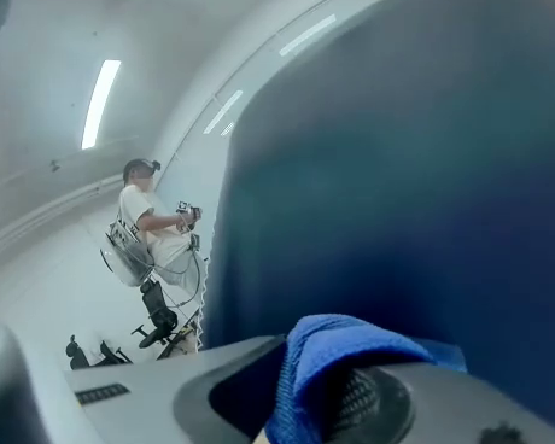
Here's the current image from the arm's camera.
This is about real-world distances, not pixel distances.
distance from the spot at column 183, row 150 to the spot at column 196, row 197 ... 0.76 metres
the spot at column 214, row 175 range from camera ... 2.64 metres
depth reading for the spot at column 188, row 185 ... 2.90 metres
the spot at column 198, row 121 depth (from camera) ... 2.42 metres
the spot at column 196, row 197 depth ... 2.94 metres
